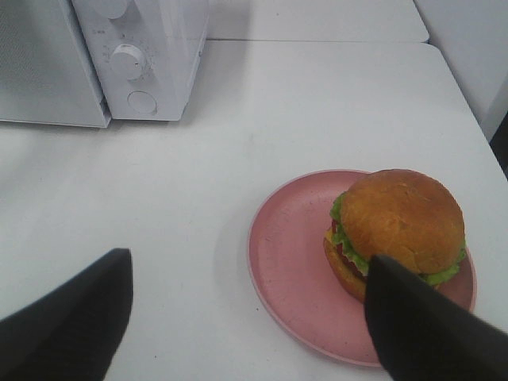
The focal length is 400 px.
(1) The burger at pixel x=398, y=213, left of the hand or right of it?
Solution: Right
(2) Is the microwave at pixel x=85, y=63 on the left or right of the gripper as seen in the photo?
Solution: Left
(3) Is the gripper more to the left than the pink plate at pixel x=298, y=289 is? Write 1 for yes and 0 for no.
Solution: 1
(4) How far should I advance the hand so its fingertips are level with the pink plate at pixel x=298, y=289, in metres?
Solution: 0.203 m
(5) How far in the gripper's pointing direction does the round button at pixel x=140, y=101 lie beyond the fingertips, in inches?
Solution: 16.4 in
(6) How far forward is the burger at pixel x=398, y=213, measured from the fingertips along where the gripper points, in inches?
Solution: 6.7 in
